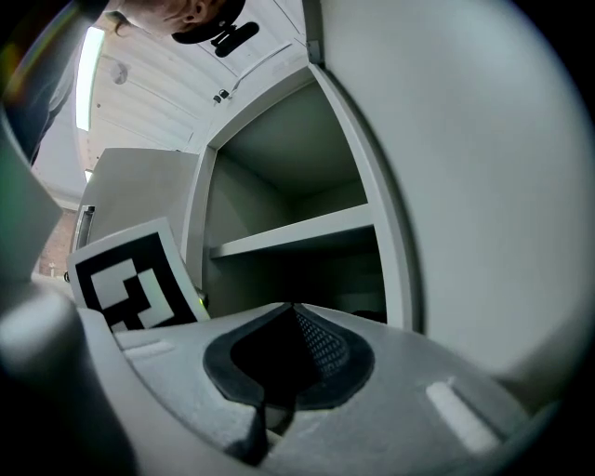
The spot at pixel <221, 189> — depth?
That's 11.0 in.
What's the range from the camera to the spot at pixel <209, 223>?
The depth is 9.7 in.
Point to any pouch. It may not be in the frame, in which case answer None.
None
